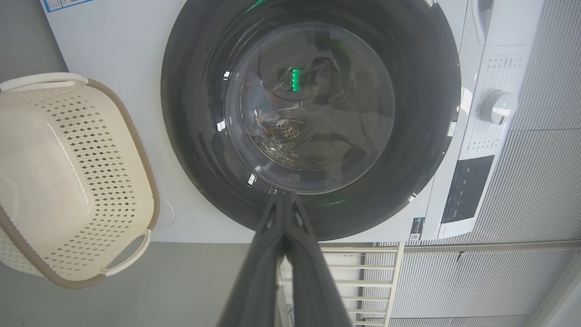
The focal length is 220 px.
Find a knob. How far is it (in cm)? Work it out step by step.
Pixel: (496, 106)
Endpoints: (486, 97), (508, 116)
Size in pixels = √((508 − 486)² + (116 − 97)²) = 29 px
Real size ≈ 5.2 cm
Distance = focal length × real size / size in pixels = 220 × 5.2 / 29 = 39.4 cm
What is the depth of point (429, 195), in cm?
46.7
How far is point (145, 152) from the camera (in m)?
0.448
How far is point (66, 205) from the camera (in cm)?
41.8
